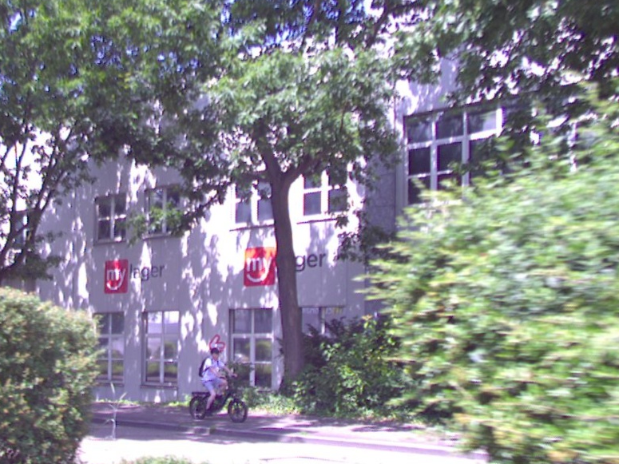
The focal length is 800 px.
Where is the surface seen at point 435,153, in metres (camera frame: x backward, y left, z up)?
(-26.73, -3.89, 2.35)

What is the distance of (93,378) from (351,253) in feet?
66.3

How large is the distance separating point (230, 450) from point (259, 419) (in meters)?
5.20

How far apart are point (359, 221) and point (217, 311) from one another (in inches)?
259

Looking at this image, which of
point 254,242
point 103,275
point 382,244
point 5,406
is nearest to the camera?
point 5,406

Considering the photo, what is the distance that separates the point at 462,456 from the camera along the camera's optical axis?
544 inches

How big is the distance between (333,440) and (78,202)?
23.2 meters

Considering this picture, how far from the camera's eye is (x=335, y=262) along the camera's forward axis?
27.8 meters

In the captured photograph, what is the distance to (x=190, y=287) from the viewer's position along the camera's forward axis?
31.0 m

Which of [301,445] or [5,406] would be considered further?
[301,445]

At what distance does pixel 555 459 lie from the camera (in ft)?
42.9

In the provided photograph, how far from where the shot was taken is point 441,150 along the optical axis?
26.9m

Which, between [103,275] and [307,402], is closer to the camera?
[307,402]

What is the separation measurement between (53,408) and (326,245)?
76.4 ft

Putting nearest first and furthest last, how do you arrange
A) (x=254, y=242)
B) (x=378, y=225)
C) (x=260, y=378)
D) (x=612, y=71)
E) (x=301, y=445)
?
(x=612, y=71)
(x=301, y=445)
(x=260, y=378)
(x=378, y=225)
(x=254, y=242)

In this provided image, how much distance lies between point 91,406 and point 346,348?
47.3 feet

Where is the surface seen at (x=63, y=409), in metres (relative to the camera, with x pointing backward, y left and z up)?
(-4.97, 1.60, -1.12)

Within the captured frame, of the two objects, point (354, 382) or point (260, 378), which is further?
point (260, 378)

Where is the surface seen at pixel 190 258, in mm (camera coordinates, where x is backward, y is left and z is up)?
(-31176, 4687, -973)

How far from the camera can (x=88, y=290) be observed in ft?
112

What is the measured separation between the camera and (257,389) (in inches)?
802

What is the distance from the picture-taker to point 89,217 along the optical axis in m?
34.5

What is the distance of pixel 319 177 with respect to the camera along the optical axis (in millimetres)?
23354
